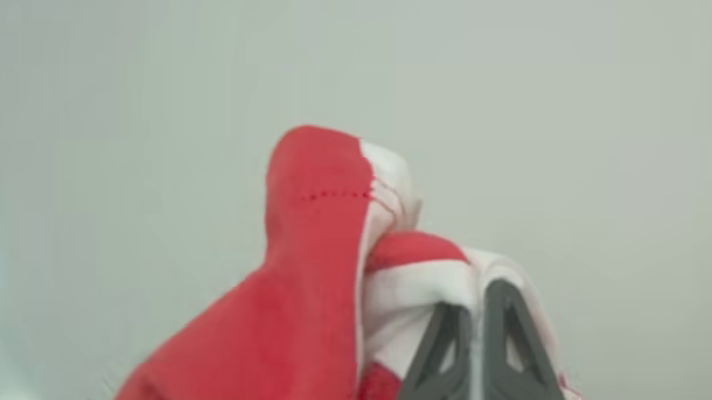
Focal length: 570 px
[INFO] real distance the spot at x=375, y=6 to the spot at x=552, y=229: 8.8 in
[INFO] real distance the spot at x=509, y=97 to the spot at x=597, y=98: 2.6 in
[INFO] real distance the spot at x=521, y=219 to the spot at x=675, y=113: 5.5 in
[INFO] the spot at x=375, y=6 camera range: 18.5 in
